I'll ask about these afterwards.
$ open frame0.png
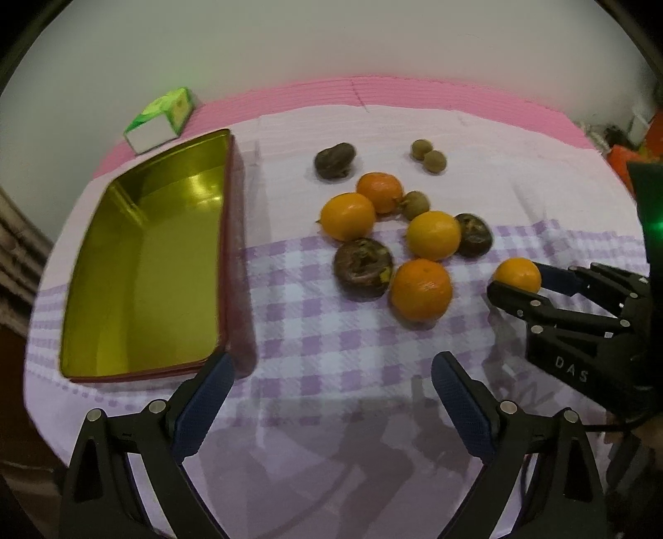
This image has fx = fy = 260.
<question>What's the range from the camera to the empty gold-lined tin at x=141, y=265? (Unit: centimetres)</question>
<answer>Roughly 20 cm</answer>
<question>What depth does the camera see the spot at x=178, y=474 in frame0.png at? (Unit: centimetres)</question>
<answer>Roughly 4 cm</answer>
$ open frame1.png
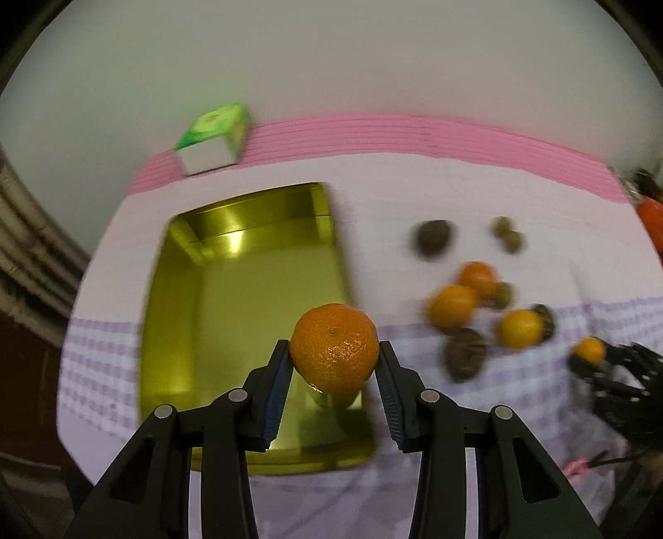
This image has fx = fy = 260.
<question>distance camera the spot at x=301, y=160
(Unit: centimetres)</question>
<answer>Roughly 33 cm</answer>
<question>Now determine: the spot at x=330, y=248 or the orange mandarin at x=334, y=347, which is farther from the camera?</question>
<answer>The spot at x=330, y=248</answer>
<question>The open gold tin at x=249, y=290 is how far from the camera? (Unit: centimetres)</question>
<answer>Roughly 23 cm</answer>
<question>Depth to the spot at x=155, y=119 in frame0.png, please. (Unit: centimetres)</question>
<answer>Roughly 28 cm</answer>
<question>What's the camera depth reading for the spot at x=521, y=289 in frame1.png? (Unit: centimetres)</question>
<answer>Roughly 21 cm</answer>
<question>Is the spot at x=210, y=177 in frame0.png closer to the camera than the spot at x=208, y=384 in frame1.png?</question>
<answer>No</answer>
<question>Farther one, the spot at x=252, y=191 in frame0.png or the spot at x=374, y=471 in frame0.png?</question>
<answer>The spot at x=252, y=191 in frame0.png</answer>
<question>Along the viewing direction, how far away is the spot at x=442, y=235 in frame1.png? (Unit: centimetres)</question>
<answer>Roughly 22 cm</answer>
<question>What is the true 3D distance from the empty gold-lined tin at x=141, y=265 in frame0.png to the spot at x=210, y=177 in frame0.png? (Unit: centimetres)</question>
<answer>Roughly 12 cm</answer>
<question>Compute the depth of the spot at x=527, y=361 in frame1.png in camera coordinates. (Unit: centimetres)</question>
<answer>Roughly 18 cm</answer>
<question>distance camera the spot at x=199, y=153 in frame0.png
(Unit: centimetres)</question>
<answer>Roughly 23 cm</answer>
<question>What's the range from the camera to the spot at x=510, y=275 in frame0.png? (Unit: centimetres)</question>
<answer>Roughly 15 cm</answer>
